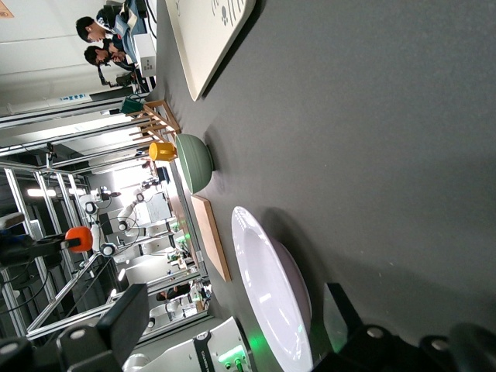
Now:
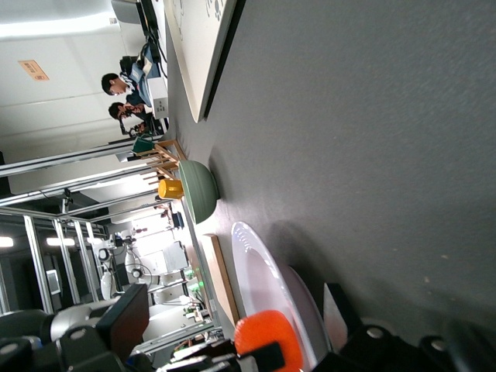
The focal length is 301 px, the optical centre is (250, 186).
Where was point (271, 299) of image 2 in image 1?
[263, 266]
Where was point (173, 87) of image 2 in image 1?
[164, 51]
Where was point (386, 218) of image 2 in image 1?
[357, 231]
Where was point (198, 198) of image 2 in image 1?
[195, 170]
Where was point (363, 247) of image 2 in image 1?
[340, 244]
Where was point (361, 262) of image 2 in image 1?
[338, 254]
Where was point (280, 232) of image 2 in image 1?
[275, 216]
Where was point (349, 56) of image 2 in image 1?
[340, 115]
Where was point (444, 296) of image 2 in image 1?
[388, 286]
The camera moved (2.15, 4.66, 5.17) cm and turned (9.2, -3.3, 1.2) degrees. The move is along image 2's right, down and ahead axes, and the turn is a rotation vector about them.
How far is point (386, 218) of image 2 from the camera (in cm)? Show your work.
In image 1: (357, 231)
Lens distortion: small
Without the rotation = (357, 231) rotated by (-9.2, 3.3, -1.2) degrees = (383, 281)
Disparity in y = 281 − 218 = 63 px
Pixels from centre = 281 − 186 = 95 px
Depth = (focal length × move down − pixels from centre × move ahead) / disparity = (301 × 4.66 − 95 × 5.17) / 63 = (1402.66 − 491.15) / 63 = 911.51 / 63 = 14.5 cm
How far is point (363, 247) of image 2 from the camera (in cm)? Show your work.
In image 1: (340, 244)
Lens distortion: small
Without the rotation = (340, 244) rotated by (-9.2, 3.3, -1.2) degrees = (366, 296)
Disparity in y = 296 − 247 = 49 px
Pixels from centre = 296 − 186 = 110 px
Depth = (focal length × move down − pixels from centre × move ahead) / disparity = (301 × 4.66 − 110 × 5.17) / 49 = (1402.66 − 568.7) / 49 = 833.96 / 49 = 17.0 cm
